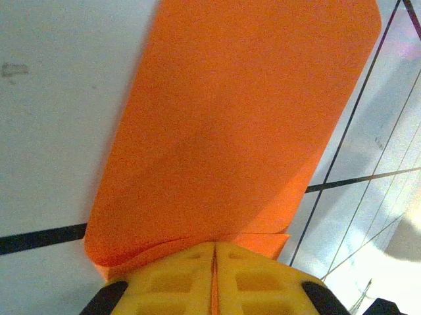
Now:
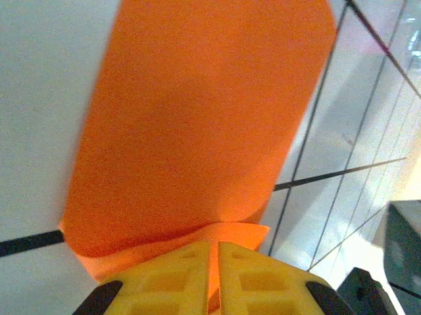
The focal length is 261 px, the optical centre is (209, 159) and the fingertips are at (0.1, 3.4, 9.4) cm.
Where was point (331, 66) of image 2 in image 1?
[374, 66]
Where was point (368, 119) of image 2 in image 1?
[402, 121]
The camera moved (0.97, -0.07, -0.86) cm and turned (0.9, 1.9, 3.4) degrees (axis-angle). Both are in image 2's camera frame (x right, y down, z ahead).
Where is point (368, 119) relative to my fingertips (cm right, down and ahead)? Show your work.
Same point in image 1: (402, 121)
Lens distortion: small
With the camera's turn undone = (402, 121) rotated by (-0.9, -1.9, -3.4) degrees = (386, 115)
Disparity in x = 386 − 368 = 18 px
Pixels from centre = 386 − 209 = 177 px
Depth = (focal length × move right − pixels from centre × move ahead) / disparity = (261 × 0.97 − 177 × (-0.86)) / 18 = (253.17 − (-152.22)) / 18 = 405.39 / 18 = 22.5 cm
Right of the camera ≈ 13.9 cm
Down from the camera ≈ -3.5 cm
Offset = (right, down, depth) − fingertips = (13.9, -3.5, 22.5) − (0.1, 3.4, 9.4) = (13.8, -6.9, 13.1) cm
If I closed now, would that point be between the fingertips? no
